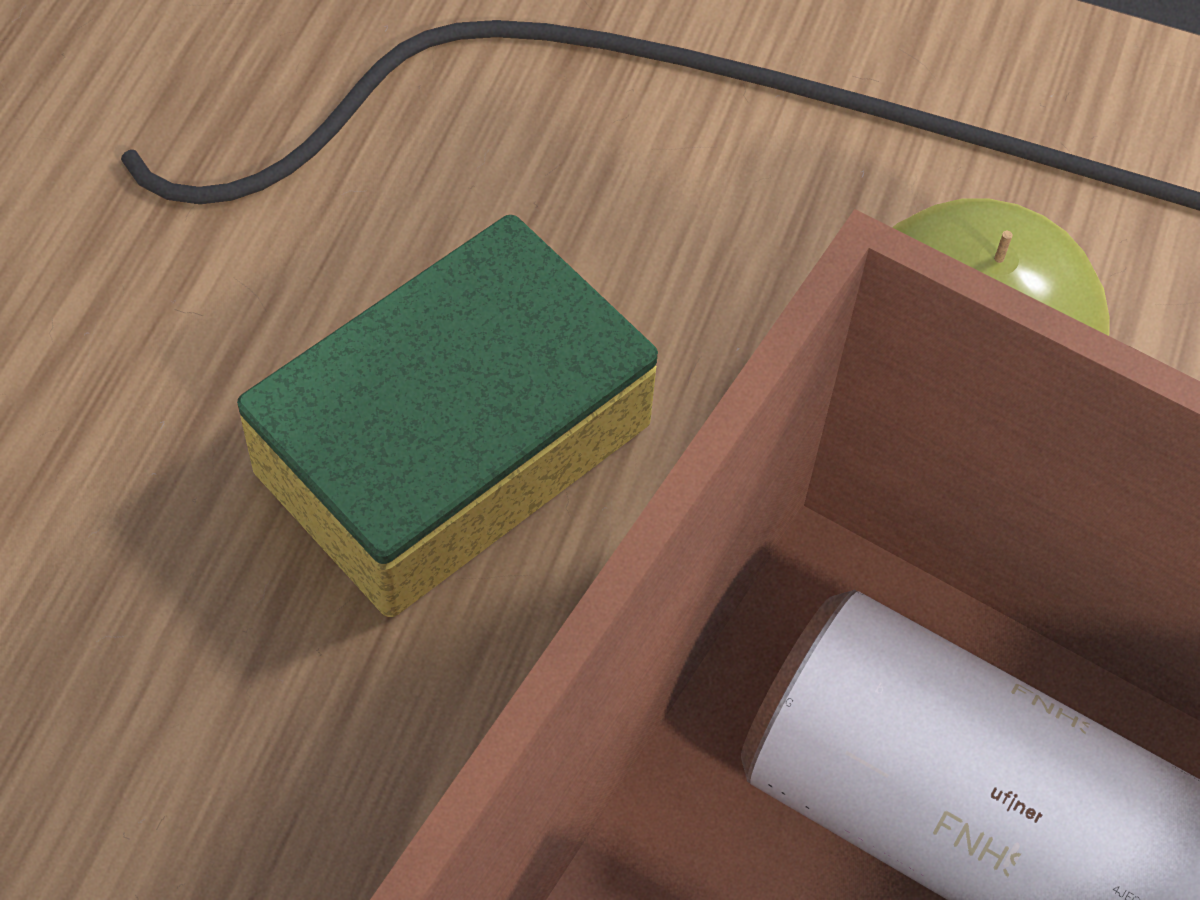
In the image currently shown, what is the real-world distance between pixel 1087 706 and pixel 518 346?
0.17 metres

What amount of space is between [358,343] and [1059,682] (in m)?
0.20

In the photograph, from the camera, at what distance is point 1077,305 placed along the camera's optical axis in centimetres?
50.6

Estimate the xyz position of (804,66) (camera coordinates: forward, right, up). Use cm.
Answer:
(62.0, 6.4, 11.9)

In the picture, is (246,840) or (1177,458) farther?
(246,840)

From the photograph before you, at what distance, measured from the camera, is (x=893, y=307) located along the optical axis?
448 mm

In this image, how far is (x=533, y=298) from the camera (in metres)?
0.53

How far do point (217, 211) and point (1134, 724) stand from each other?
29.5 centimetres

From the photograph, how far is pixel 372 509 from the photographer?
19.44 inches

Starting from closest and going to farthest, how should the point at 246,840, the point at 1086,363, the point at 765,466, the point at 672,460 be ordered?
1. the point at 1086,363
2. the point at 765,466
3. the point at 246,840
4. the point at 672,460

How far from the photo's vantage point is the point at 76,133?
597mm

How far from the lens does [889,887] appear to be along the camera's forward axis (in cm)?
48.5

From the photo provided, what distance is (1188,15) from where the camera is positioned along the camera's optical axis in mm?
1466

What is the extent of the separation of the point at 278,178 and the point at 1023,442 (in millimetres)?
243

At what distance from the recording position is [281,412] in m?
0.51

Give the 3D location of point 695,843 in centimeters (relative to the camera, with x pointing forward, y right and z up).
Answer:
(48.8, 2.3, -9.6)

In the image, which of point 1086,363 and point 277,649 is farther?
point 277,649

